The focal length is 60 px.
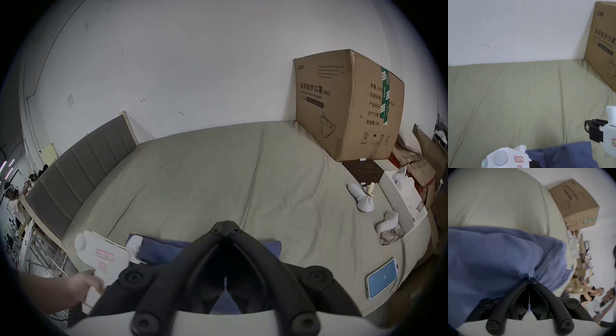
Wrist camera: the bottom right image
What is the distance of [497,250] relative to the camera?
0.235 feet

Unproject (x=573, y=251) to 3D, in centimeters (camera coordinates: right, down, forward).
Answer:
(42.1, -0.8, 53.4)

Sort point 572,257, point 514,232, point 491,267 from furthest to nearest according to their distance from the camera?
point 572,257 → point 514,232 → point 491,267

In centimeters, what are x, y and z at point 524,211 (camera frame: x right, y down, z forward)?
(-1.8, -9.4, 12.6)

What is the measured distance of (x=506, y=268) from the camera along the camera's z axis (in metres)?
0.079

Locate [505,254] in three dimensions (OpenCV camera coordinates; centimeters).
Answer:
(-3.6, 0.3, 7.8)

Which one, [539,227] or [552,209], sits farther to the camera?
[552,209]

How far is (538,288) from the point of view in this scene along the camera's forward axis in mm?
70

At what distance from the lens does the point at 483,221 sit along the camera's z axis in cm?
6.3

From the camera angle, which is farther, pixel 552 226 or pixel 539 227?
pixel 552 226

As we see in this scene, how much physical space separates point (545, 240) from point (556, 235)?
13.8 centimetres

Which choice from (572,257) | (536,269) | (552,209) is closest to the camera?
(536,269)

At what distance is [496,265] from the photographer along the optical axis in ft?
0.232

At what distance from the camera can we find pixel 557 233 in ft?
0.902

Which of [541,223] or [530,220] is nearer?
[530,220]

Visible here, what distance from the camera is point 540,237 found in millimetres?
142

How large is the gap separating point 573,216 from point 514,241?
0.728 m

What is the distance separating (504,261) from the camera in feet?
0.250

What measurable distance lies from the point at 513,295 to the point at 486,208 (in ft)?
0.429

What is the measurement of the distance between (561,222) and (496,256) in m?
0.531

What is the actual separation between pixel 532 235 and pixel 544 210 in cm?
16.6

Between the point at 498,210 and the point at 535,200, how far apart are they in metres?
0.174

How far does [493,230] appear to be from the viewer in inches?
2.99
